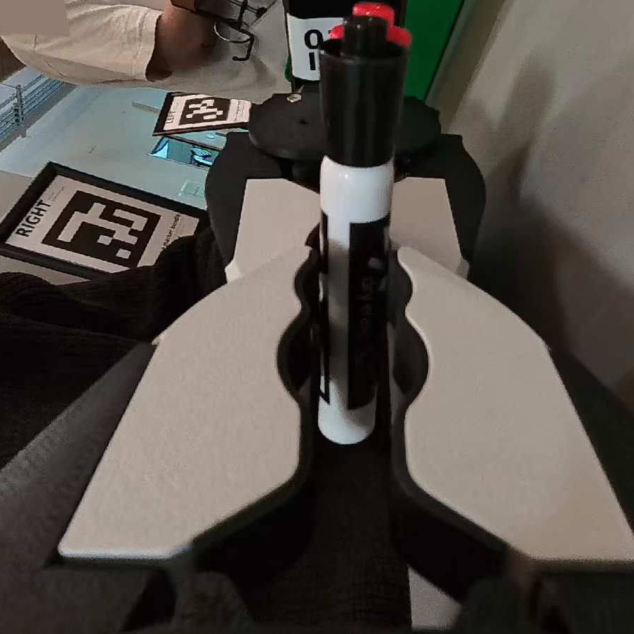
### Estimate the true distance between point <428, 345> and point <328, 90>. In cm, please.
around 5.1 cm

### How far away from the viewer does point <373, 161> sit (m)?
around 0.112 m

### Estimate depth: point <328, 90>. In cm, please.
around 10.5 cm

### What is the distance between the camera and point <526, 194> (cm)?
around 20.2 cm

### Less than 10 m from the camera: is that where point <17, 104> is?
yes

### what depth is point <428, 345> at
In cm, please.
around 9.6 cm

